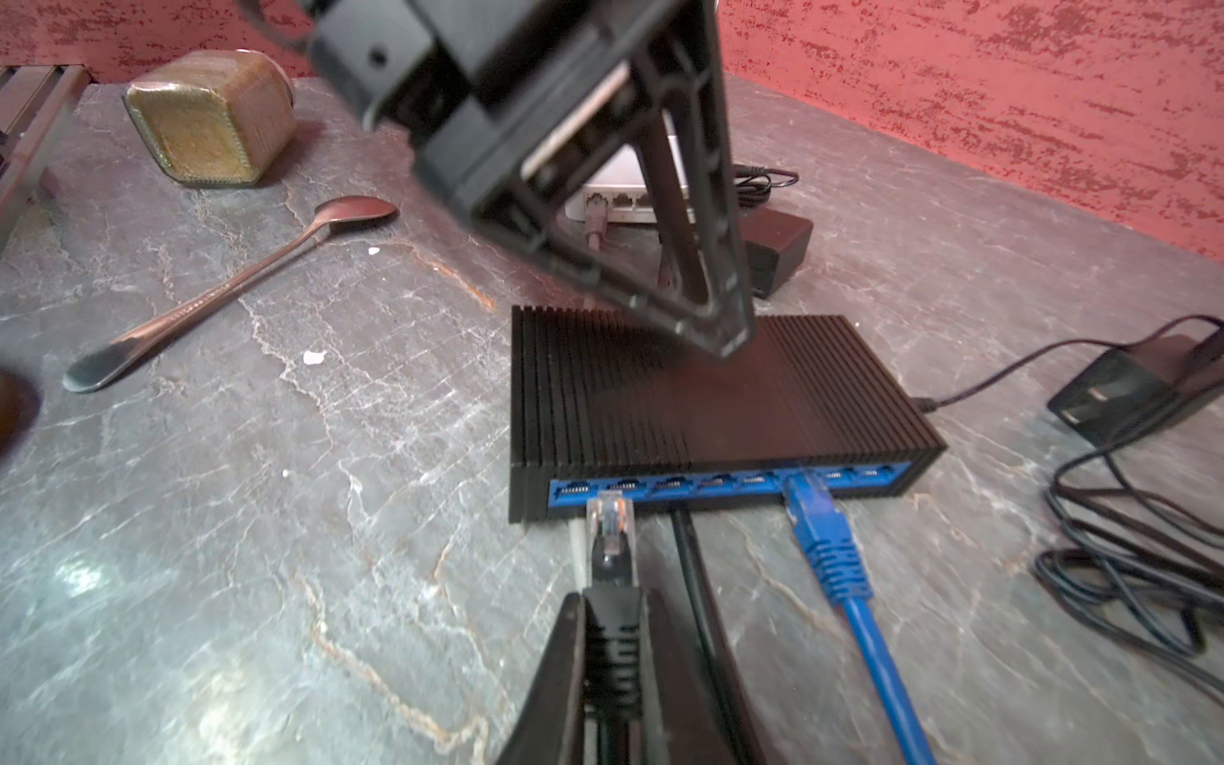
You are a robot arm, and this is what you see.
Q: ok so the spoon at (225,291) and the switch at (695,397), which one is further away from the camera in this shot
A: The spoon.
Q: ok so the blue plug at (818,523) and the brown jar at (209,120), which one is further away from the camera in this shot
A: The brown jar.
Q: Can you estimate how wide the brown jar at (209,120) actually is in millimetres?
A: 100 mm.
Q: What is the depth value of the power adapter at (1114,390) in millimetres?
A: 174 mm.
